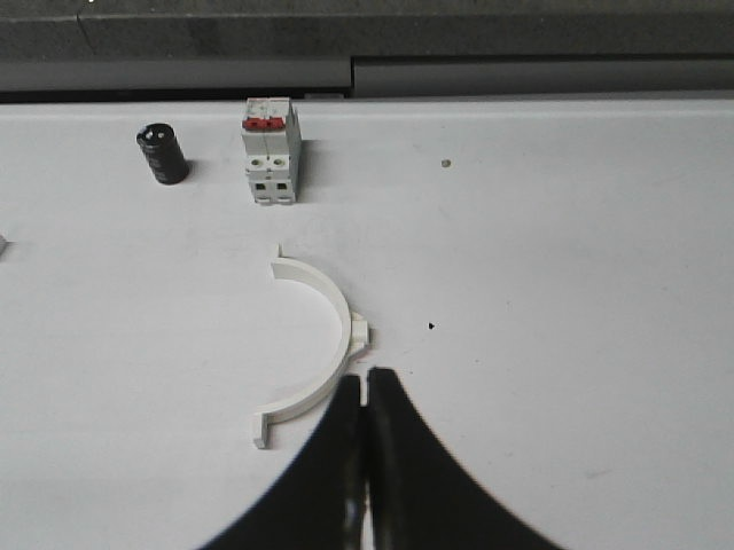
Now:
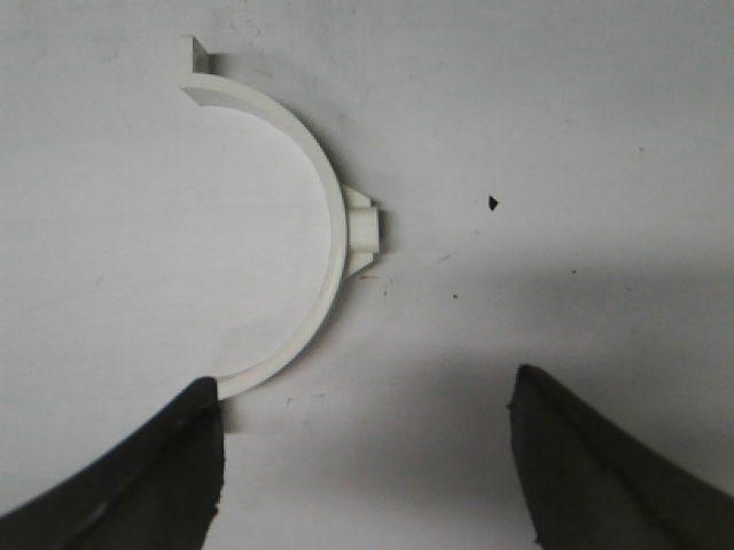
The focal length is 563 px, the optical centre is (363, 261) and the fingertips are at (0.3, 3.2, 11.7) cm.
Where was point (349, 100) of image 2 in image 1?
[354, 277]
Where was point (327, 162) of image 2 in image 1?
[343, 296]
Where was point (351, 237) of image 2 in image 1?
[353, 332]
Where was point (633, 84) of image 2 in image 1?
[503, 273]
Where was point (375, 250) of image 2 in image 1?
[366, 341]
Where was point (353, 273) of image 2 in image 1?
[352, 354]
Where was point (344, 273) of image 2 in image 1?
[347, 352]
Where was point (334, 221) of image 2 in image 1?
[344, 324]
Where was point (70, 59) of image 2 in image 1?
[210, 256]
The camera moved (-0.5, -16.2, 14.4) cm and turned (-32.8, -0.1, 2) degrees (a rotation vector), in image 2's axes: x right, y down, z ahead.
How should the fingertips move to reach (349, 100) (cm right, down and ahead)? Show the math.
Same point in image 1: (354, 277)
Lens distortion: small
With the camera's turn undone = (354, 277) rotated by (32.8, 0.1, -2) degrees = (348, -79)
Shift in y = -79 - 100 = -179 px
Pixels from centre = -79 - 261 = -340 px
Depth = (focal length * move down - pixels from centre * move ahead) / shift = (563 * (-16.2) - (-340) * 14.4) / (-179) = (-9120.6 - (-4896)) / (-179) = -4224.6 / (-179) = 23.6 cm
Right of the camera = (x - centre x) * depth / focal length = (349 - 363) * 23.6 / 563 = -0.6 cm
Down from the camera = (y - centre y) * depth / focal length = (100 - 261) * 23.6 / 563 = -6.7 cm
From the fingertips = (right, down, depth) - fingertips = (-0.6, -6.7, 23.6) - (0.3, 3.2, 11.7) = (-0.9, -9.9, 11.9) cm
Between the fingers? no
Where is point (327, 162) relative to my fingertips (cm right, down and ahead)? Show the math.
Same point in image 1: (343, 296)
Lens distortion: small
With the camera's turn undone = (343, 296) rotated by (32.8, 0.1, -2) degrees = (336, -53)
Shift in y = -53 - 162 = -215 px
Pixels from centre = -53 - 261 = -314 px
Depth = (focal length * move down - pixels from centre * move ahead) / shift = (563 * (-16.2) - (-314) * 14.4) / (-215) = (-9120.6 - (-4521.6)) / (-215) = -4599 / (-215) = 21.4 cm
Right of the camera = (x - centre x) * depth / focal length = (327 - 363) * 21.4 / 563 = -1.4 cm
Down from the camera = (y - centre y) * depth / focal length = (162 - 261) * 21.4 / 563 = -3.8 cm
From the fingertips = (right, down, depth) - fingertips = (-1.4, -3.8, 21.4) - (0.3, 3.2, 11.7) = (-1.7, -7.0, 9.7) cm
Between the fingers? no
